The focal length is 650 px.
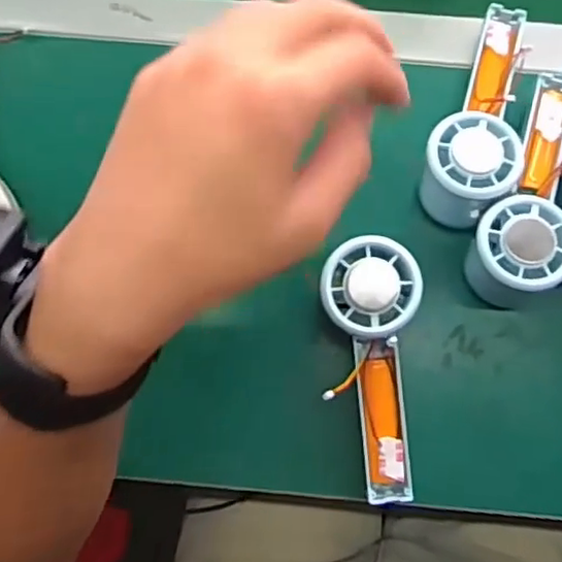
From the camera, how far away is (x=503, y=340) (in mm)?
418

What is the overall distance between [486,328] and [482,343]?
0.010m

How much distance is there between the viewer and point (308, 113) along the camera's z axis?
0.689 feet

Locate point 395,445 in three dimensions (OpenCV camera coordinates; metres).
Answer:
(0.067, 0.095, 0.378)

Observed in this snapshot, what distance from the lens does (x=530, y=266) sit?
362 mm

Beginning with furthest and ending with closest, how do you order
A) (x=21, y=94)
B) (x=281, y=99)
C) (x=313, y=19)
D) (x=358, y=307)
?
1. (x=21, y=94)
2. (x=358, y=307)
3. (x=313, y=19)
4. (x=281, y=99)

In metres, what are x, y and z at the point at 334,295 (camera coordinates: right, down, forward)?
(0.031, 0.008, 0.372)

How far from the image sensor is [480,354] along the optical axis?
16.39 inches

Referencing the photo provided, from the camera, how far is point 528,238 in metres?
0.364

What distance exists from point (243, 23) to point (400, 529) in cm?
51.4

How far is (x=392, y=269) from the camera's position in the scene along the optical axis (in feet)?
1.205

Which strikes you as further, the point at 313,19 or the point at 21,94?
the point at 21,94

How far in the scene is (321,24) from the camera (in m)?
0.224

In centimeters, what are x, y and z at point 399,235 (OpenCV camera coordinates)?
(8.0, -3.1, 43.1)

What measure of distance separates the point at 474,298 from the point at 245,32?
26.0 centimetres

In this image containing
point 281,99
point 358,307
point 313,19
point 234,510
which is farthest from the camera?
point 234,510

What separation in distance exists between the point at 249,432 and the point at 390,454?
0.342 feet

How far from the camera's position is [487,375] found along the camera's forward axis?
418mm

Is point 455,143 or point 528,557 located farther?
point 528,557

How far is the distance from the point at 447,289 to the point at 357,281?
86mm

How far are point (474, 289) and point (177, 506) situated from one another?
36.6 cm

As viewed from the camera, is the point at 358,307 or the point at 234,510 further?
the point at 234,510

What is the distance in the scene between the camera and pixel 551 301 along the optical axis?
1.383ft
